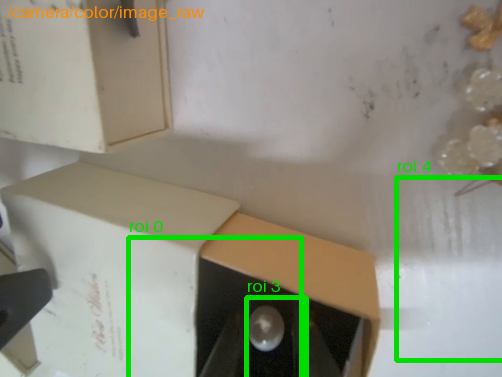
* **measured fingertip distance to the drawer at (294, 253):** 2.6 centimeters.
